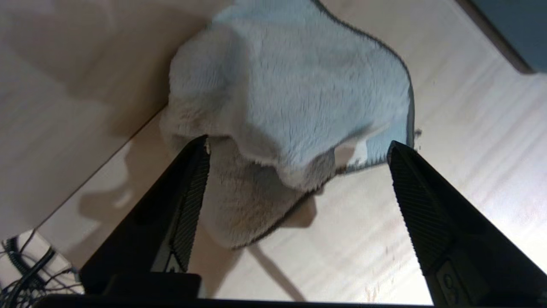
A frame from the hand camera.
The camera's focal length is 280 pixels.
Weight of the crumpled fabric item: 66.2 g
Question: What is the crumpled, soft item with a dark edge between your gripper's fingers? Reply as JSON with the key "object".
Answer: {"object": "cloth"}

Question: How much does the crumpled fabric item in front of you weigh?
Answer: 66.2 g

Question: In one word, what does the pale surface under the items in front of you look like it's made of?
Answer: Wood

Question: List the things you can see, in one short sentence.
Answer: I can see a crumpled greyish-blue cloth with a dark edge, some dark cables, a dark flat object in the corner, and my two black gripper fingers on a pale surface.

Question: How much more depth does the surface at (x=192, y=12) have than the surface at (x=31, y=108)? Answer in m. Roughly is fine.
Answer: The depth of the surface at (x=192, y=12) exceeds that of the surface at (x=31, y=108) by 0.03 m.

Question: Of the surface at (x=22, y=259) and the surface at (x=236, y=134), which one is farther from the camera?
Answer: From the camera's viewpoint, the farther of the surface at (x=236, y=134) and the surface at (x=22, y=259) is the surface at (x=22, y=259).

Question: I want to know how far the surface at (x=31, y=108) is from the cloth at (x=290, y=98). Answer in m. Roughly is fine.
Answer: distance from the surface at (x=31, y=108) to the cloth at (x=290, y=98) is roughly 0.09 m

